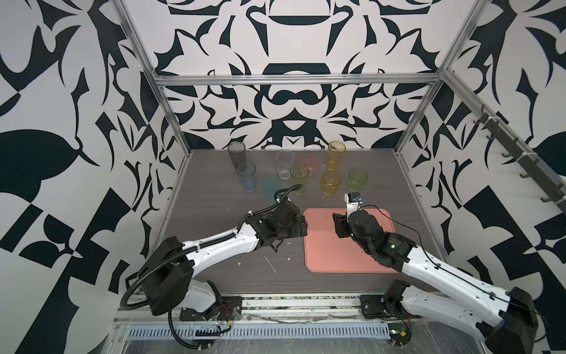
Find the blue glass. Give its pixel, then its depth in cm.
(248, 173), 95.4 cm
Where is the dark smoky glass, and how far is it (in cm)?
(237, 150), 111.7 cm
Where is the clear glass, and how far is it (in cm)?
(285, 158), 103.1 cm
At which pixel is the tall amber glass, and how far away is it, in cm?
(335, 152), 104.6 cm
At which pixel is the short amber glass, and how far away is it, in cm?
(329, 186), 108.5 cm
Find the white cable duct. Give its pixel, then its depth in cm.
(310, 330), 71.7 cm
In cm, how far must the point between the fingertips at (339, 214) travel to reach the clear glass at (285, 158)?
36.8
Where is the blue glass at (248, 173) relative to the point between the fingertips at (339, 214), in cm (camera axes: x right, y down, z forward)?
-35.3, -14.4, 15.0
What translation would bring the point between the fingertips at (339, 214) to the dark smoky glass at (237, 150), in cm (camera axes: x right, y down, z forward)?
-43.4, -26.1, 31.3
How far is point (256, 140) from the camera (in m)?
1.238
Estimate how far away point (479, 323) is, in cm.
47.6
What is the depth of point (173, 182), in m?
1.173
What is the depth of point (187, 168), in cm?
120.7
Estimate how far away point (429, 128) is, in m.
1.051
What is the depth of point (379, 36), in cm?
84.8
